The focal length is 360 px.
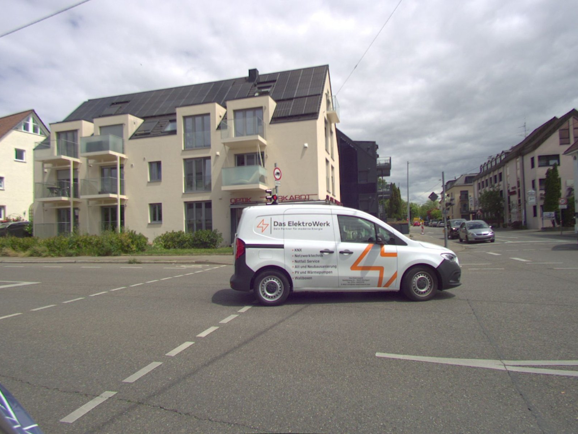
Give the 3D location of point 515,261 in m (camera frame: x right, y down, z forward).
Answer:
(7.31, 1.39, 11.67)

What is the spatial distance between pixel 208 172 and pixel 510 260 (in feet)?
71.5

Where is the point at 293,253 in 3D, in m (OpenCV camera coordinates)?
(0.08, 0.62, 6.33)

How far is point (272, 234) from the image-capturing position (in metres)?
6.47

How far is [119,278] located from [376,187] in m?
31.1

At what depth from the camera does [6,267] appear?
15732mm

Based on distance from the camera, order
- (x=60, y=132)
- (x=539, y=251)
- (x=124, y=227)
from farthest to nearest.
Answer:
(x=60, y=132) > (x=124, y=227) > (x=539, y=251)

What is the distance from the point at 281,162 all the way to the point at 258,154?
1.46 meters

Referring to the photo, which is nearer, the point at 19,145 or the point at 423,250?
the point at 423,250

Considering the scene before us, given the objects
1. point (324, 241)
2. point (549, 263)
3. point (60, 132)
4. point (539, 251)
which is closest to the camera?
point (324, 241)

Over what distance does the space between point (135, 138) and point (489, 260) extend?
21.9 m

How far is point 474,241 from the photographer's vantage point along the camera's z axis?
82.2 feet

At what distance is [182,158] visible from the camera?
77.7 ft

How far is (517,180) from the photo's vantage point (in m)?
50.2

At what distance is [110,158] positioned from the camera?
24.7 metres

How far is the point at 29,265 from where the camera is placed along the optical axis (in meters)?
16.9

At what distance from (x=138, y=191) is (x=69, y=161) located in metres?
5.45

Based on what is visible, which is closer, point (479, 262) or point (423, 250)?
point (423, 250)

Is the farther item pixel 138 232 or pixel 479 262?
pixel 138 232

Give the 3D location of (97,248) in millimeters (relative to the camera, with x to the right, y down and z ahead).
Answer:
(-10509, 1684, 19742)

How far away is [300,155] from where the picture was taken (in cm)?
2151

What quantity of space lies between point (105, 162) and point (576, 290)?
86.4ft

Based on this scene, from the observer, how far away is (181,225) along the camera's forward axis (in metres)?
23.4
